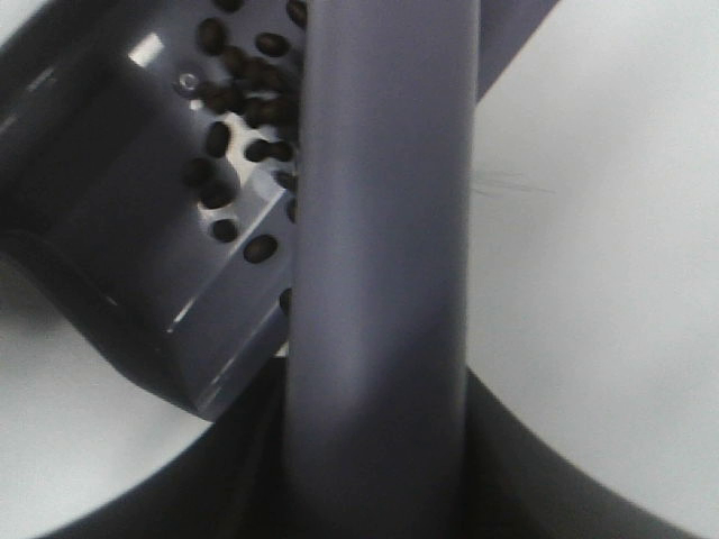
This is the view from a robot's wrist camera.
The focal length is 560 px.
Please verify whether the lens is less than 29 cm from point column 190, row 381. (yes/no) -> Yes
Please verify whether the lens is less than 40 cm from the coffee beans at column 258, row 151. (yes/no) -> Yes
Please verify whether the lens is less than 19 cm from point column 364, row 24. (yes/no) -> Yes
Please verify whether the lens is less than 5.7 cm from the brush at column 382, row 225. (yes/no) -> No
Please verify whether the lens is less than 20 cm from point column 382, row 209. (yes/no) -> Yes
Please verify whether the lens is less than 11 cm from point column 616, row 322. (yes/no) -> No
